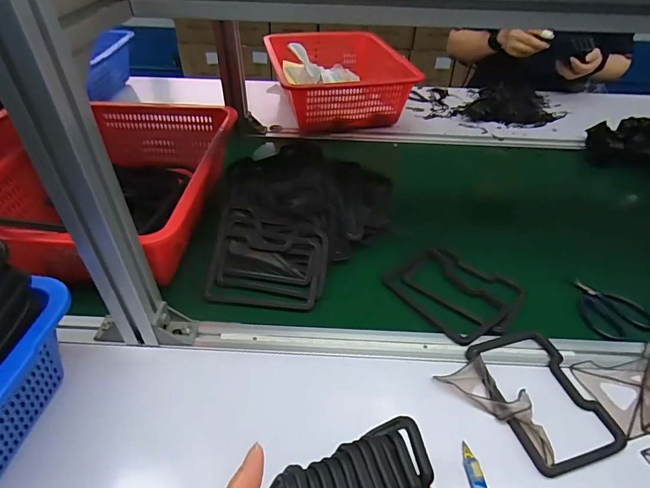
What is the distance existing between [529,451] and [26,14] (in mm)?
549

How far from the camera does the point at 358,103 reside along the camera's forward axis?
2.897 ft

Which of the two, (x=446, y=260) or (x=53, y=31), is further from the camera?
(x=446, y=260)

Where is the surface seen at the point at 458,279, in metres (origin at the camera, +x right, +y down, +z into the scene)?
(0.186, 0.050, 0.572)

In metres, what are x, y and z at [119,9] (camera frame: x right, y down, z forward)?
(-0.189, -0.215, 0.377)

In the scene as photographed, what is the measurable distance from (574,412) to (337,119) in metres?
0.684

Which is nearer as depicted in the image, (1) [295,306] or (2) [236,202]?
(1) [295,306]

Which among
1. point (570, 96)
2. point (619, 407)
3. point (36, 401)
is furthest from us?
point (570, 96)

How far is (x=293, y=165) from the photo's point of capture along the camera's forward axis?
2.215 feet

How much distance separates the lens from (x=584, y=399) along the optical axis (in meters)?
0.441

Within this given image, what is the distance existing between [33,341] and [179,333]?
0.546 ft

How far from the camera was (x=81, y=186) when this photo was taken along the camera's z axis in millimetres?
342

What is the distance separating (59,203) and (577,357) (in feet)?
1.867

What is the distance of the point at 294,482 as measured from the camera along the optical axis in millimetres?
290

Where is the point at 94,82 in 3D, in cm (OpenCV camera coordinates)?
(-53.7, -37.6, 95.5)

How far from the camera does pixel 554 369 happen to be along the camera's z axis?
471 mm

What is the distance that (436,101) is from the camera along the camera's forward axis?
1.040m

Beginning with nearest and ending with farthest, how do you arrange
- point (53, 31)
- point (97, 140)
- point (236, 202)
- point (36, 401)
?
1. point (53, 31)
2. point (97, 140)
3. point (36, 401)
4. point (236, 202)

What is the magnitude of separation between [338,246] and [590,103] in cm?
83.4

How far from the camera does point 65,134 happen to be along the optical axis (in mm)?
314

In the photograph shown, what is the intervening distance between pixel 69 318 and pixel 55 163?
250 mm

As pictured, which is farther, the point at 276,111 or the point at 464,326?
the point at 276,111

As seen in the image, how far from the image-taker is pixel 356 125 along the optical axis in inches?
35.77
